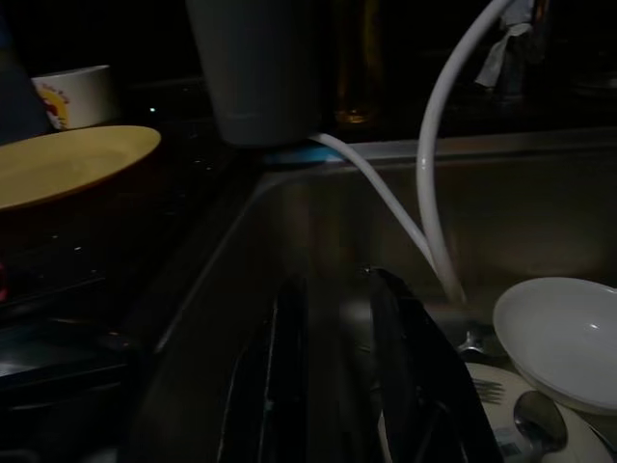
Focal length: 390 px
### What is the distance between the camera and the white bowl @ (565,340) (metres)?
I'd say 0.342 m.

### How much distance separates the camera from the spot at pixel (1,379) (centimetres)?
12.2 cm from the camera.

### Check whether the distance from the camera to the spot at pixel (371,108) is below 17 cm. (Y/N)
N.

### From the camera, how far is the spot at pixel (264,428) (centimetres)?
Roughly 6.1 cm from the viewpoint.

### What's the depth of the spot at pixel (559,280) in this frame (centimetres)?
Roughly 38.2 cm.

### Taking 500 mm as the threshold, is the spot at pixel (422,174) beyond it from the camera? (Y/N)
N.

